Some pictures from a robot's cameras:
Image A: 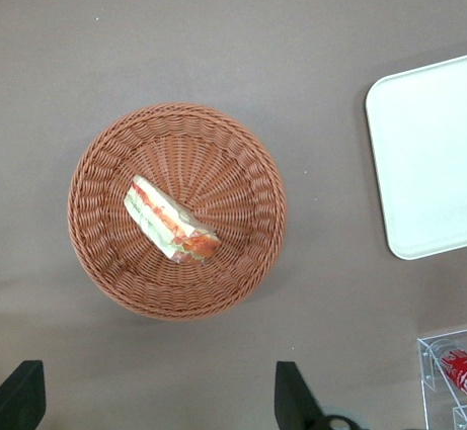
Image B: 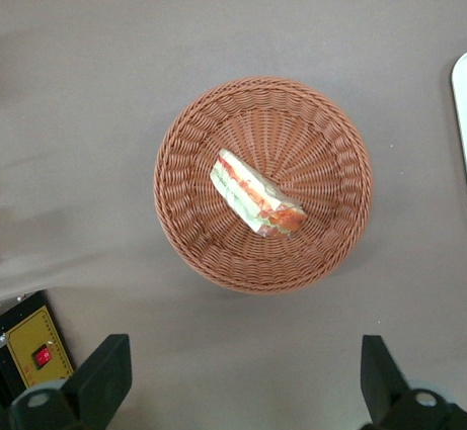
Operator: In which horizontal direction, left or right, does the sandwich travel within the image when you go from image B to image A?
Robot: left
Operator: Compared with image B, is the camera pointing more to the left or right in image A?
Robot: right
